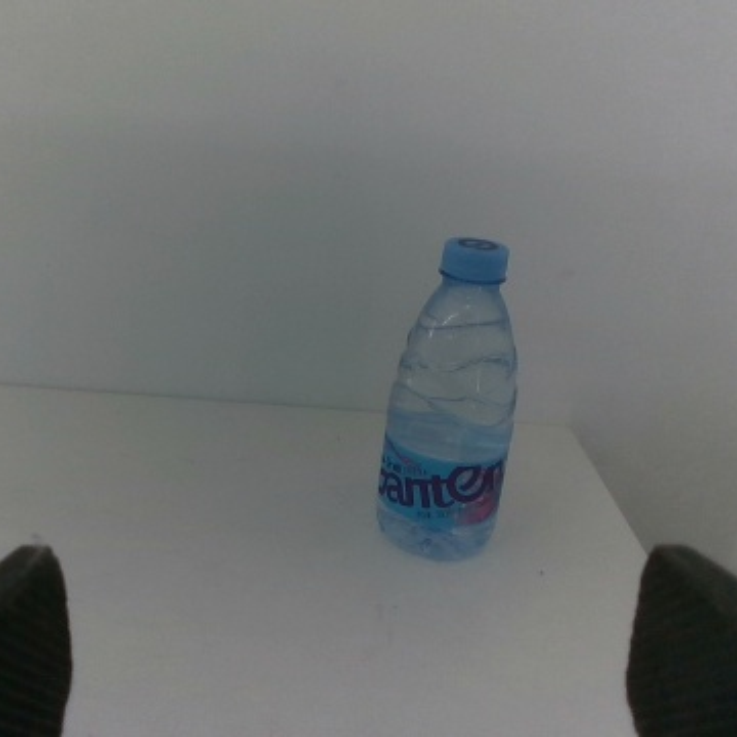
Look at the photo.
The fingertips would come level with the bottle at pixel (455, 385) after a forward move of 310mm.
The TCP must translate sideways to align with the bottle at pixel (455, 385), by 64mm right.
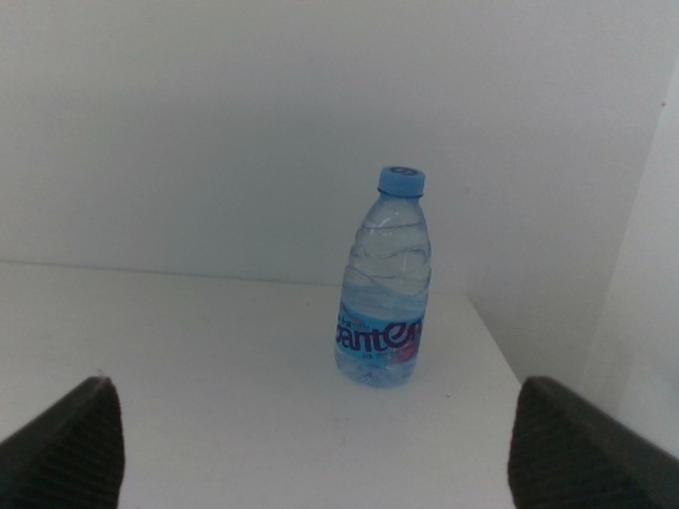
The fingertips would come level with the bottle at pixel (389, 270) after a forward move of 310mm.
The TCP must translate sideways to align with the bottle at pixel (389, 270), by 65mm right.
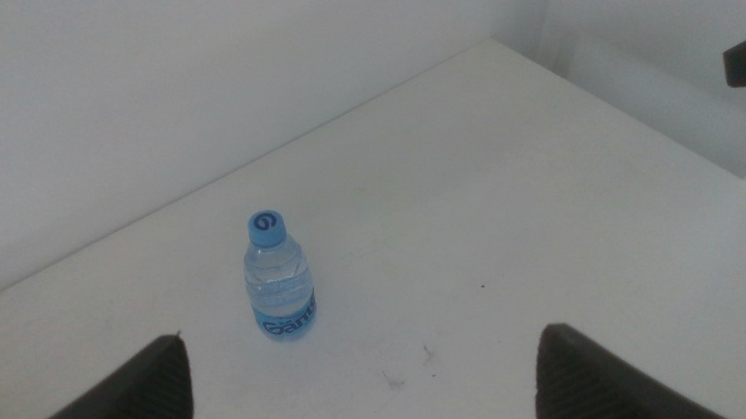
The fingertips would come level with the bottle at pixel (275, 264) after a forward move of 366mm.
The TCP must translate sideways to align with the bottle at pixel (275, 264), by 65mm left.
